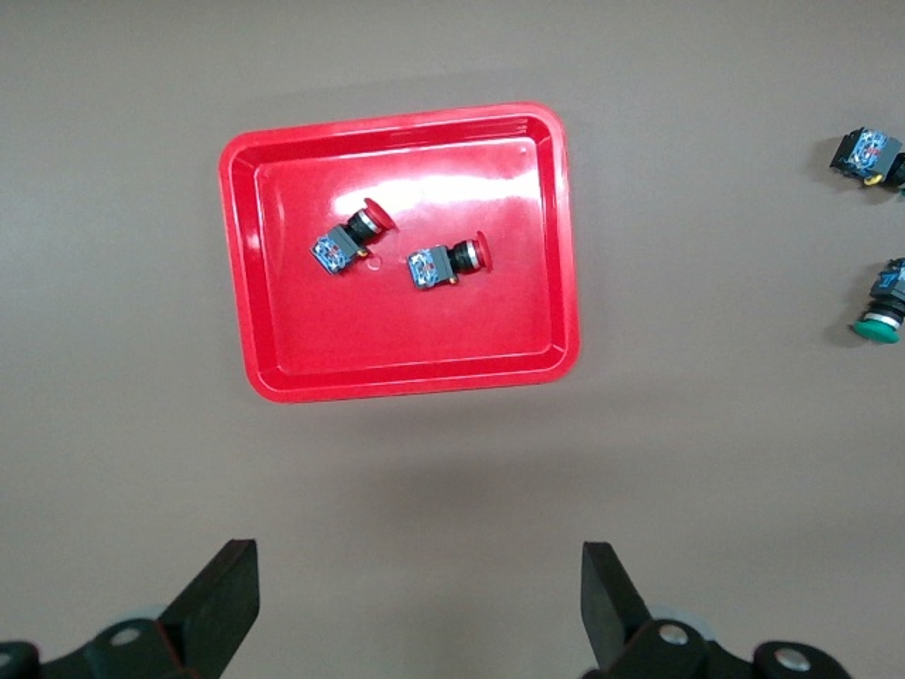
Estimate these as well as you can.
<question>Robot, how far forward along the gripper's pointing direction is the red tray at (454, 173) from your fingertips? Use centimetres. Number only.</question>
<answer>39.3</answer>
